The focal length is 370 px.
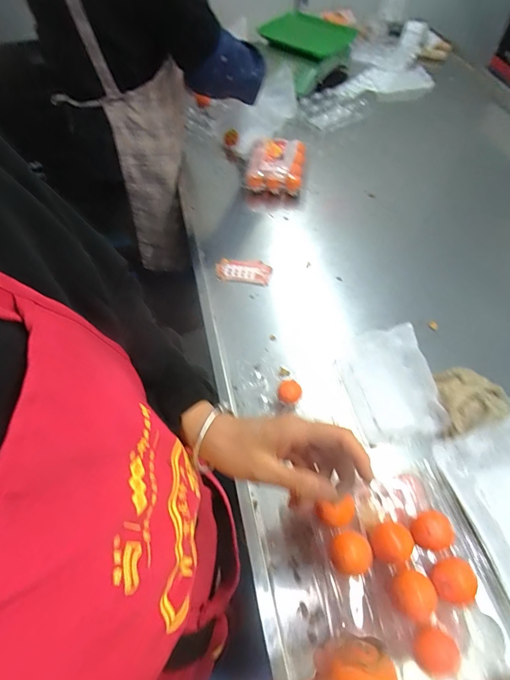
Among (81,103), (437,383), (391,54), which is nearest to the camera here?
(437,383)

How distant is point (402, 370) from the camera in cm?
64.5

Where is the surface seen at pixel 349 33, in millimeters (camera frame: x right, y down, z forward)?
(295, -956, 1158)

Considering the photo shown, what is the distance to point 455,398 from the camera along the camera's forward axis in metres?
0.58

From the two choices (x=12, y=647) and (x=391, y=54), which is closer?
(x=12, y=647)

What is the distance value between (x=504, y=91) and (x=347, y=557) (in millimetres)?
1511

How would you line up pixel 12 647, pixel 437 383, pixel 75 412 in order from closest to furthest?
pixel 12 647 → pixel 75 412 → pixel 437 383

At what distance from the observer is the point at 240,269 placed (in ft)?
2.57

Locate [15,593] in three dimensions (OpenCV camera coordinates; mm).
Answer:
(-102, 108, 158)

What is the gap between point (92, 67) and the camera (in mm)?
721

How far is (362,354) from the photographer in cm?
67.2

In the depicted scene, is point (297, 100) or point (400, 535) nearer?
point (400, 535)

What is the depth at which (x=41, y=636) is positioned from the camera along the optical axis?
16.5 cm

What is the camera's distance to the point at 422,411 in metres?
0.60

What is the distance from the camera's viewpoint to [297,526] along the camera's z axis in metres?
0.53

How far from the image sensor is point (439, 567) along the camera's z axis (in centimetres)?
37.4

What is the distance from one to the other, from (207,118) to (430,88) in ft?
2.36

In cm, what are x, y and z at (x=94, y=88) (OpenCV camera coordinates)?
(-32.5, -50.9, 75.1)

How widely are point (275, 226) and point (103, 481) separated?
790 mm

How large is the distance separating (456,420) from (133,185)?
851 millimetres

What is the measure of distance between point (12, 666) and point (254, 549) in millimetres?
390

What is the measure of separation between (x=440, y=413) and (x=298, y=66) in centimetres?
105.2

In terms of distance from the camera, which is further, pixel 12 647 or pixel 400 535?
pixel 400 535
